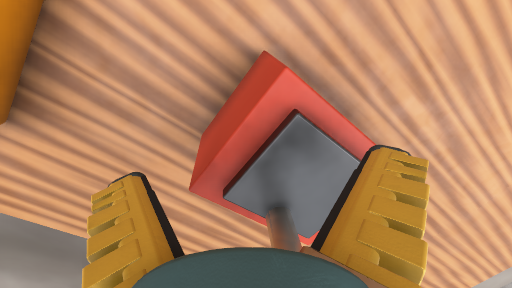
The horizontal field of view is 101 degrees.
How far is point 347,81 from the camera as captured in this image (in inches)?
8.70

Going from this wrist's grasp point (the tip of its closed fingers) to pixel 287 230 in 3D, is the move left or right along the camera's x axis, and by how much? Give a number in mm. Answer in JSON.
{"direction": "right", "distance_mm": 21}

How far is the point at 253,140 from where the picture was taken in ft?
0.460

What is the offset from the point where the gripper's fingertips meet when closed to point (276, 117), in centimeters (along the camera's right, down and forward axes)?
(1.3, -3.8, 1.7)

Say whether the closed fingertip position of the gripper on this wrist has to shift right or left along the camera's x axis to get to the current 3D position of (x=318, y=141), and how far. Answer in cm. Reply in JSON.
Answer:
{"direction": "right", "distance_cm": 4.0}

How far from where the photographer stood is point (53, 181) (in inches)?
9.47

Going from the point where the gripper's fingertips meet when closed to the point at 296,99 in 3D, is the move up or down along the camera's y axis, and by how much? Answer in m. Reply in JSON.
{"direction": "up", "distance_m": 0.048}

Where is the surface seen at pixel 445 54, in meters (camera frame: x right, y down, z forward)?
(0.196, -0.092, 0.219)

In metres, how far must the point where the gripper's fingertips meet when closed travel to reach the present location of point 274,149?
0.027

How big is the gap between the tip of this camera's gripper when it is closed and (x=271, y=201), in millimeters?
46

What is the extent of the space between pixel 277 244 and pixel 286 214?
0.078ft

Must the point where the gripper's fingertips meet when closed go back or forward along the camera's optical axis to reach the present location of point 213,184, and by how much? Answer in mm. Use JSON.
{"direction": "forward", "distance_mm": 38}

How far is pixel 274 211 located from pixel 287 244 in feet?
0.091

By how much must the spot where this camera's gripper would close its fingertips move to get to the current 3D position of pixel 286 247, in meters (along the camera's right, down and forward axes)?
(0.019, 0.042, 0.011)

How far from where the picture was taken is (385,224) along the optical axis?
0.210 feet

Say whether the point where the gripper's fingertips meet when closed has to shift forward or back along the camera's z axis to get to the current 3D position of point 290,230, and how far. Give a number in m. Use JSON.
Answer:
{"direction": "forward", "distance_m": 0.022}

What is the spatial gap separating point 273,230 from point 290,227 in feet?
0.038

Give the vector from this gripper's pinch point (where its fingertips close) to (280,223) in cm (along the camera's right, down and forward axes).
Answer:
(1.7, 3.3, 2.7)

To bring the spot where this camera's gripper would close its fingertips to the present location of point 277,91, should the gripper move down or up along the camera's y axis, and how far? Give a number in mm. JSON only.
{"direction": "up", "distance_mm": 52}

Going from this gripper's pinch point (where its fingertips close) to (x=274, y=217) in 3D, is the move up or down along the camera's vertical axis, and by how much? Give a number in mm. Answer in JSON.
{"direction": "down", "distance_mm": 31}
